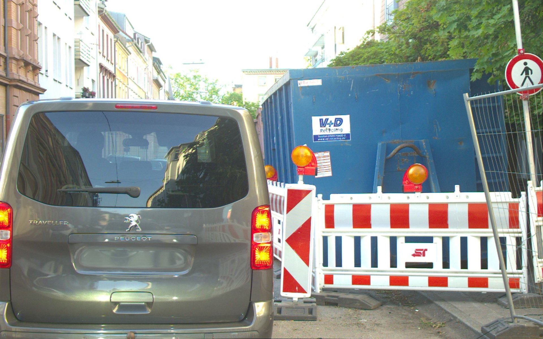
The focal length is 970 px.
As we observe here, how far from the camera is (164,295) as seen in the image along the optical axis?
19.2 feet

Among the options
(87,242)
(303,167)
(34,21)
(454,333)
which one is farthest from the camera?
(34,21)

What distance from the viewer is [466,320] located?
29.7 ft

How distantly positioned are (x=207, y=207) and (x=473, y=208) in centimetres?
441

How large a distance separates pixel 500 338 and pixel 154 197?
3.36 m

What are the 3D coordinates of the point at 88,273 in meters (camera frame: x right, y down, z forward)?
(-1.09, 0.64, 5.79)

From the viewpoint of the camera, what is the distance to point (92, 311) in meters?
5.76

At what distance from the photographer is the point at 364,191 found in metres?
11.3

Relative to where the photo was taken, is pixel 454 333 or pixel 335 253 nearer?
pixel 454 333

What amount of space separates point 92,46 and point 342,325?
42609 millimetres

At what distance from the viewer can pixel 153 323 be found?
19.1 feet

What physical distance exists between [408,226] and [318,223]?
1055 mm

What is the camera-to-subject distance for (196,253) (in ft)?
19.2

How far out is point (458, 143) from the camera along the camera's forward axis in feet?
37.4

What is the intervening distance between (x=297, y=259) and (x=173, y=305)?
12.0 feet

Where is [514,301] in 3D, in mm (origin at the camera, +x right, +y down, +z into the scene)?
(1966, 1081, 7774)

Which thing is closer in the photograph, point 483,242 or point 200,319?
point 200,319

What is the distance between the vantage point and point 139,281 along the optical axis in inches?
230

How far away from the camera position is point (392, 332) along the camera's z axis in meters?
8.82

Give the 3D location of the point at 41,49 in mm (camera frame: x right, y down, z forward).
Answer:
(-8604, -4373, 36600)

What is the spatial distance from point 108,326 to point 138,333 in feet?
0.59

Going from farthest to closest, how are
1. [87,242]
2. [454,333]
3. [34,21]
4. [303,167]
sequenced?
[34,21], [303,167], [454,333], [87,242]
